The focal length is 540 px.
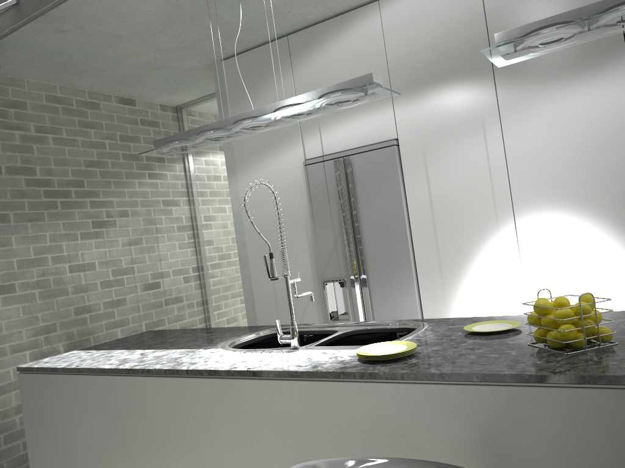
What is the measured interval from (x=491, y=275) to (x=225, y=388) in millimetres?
1985

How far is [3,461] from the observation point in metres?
3.78

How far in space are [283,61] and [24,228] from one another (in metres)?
2.34

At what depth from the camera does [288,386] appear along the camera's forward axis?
1.92 metres

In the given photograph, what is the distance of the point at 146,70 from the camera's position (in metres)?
4.45

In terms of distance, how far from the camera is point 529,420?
4.89 ft

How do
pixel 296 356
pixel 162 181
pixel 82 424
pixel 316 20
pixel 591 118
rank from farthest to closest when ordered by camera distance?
pixel 162 181 → pixel 316 20 → pixel 591 118 → pixel 82 424 → pixel 296 356

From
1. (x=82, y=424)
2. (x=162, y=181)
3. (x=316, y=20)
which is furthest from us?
(x=162, y=181)

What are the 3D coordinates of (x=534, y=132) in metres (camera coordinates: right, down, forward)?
(1.31, -0.60, 3.21)

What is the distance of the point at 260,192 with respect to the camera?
14.1 feet

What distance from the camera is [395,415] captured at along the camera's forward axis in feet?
5.60

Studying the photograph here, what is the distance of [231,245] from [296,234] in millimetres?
1386

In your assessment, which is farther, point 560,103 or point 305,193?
point 305,193

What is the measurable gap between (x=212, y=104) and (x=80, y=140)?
1.33m

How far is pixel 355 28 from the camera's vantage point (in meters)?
3.78

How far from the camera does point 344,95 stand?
2390 millimetres

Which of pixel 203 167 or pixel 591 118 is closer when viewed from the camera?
pixel 591 118

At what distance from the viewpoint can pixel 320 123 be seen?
3.98 metres

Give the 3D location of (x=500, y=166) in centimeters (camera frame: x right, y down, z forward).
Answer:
(115, -41, 332)

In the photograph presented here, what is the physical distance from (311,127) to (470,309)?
1.73 m

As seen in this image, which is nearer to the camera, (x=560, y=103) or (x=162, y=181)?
(x=560, y=103)

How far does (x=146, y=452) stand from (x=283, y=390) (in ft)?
2.74

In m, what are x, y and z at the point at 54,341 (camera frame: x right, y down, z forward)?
(-2.00, 0.83, 4.19)
